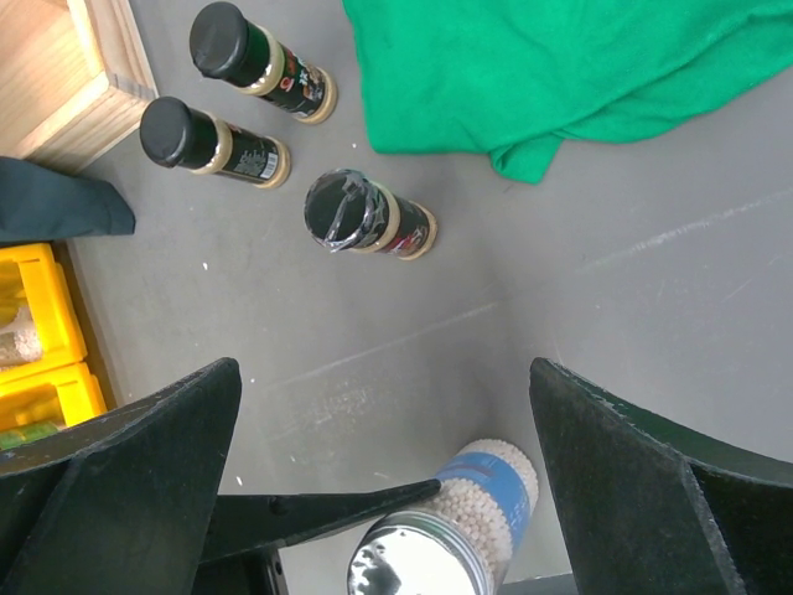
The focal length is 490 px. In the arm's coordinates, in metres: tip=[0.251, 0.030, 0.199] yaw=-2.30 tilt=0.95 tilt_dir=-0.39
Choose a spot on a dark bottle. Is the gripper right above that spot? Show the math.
Dark bottle: at (353, 213)
Where the gripper would land: (503, 333)
Gap right in the image ≈ -0.053 m
Gap up in the image ≈ 0.064 m
Image right, in the arm's axes = (cos(yaw), sin(yaw)) = (cos(-2.30), sin(-2.30)) = (-0.666, -0.746)
Image up, in the arm's axes = (-sin(yaw), cos(yaw)) = (0.746, -0.666)
Move = gap right × image right + gap up × image up = -0.053 × (-0.666, -0.746) + 0.064 × (0.746, -0.666) = (0.083, -0.003) m
Goal = tip + move = (0.251, 0.030) + (0.083, -0.003) = (0.334, 0.027) m
Distance to move = √(0.083² + (-0.003)²) = 0.083 m
Lined up (within 0.02 m)? 0.083 ≥ 0.02, so no
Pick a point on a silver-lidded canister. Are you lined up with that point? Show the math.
Silver-lidded canister: at (452, 544)
Where the gripper would land: (503, 333)
Gap right in the image ≈ 0.009 m, ignoring height (the point only appears left of the landing spot because of the viewpoint)
Gap up in the image ≈ -0.073 m
Image right, in the arm's axes = (cos(yaw), sin(yaw)) = (cos(-2.30), sin(-2.30)) = (-0.666, -0.746)
Image up, in the arm's axes = (-sin(yaw), cos(yaw)) = (0.746, -0.666)
Move = gap right × image right + gap up × image up = 0.009 × (-0.666, -0.746) + (-0.073) × (0.746, -0.666) = (-0.060, 0.042) m
Goal = tip + move = (0.251, 0.030) + (-0.060, 0.042) = (0.191, 0.072) m
Distance to move = √((-0.060)² + 0.042²) = 0.073 m
Lined up (within 0.02 m)? 0.073 ≥ 0.02, so no
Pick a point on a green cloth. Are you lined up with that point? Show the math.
Green cloth: at (502, 79)
Where the gripper would land: (503, 333)
Gap right in the image ≈ 0.003 m
Gap up in the image ≈ 0.156 m
Image right, in the arm's axes = (cos(yaw), sin(yaw)) = (cos(-2.30), sin(-2.30)) = (-0.666, -0.746)
Image up, in the arm's axes = (-sin(yaw), cos(yaw)) = (0.746, -0.666)
Move = gap right × image right + gap up × image up = 0.003 × (-0.666, -0.746) + 0.156 × (0.746, -0.666) = (0.114, -0.106) m
Goal = tip + move = (0.251, 0.030) + (0.114, -0.106) = (0.365, -0.076) m
Distance to move = √(0.114² + (-0.106)²) = 0.156 m
Lined up (within 0.02 m)? 0.156 ≥ 0.02, so no
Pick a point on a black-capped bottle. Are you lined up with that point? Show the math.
Black-capped bottle: at (232, 50)
Where the gripper would land: (503, 333)
Gap right in the image ≈ -0.128 m
Gap up in the image ≈ 0.158 m
Image right, in the arm's axes = (cos(yaw), sin(yaw)) = (cos(-2.30), sin(-2.30)) = (-0.666, -0.746)
Image up, in the arm's axes = (-sin(yaw), cos(yaw)) = (0.746, -0.666)
Move = gap right × image right + gap up × image up = -0.128 × (-0.666, -0.746) + 0.158 × (0.746, -0.666) = (0.203, -0.010) m
Goal = tip + move = (0.251, 0.030) + (0.203, -0.010) = (0.454, 0.020) m
Distance to move = √(0.203² + (-0.010)²) = 0.203 m
Lined up (within 0.02 m)? 0.203 ≥ 0.02, so no
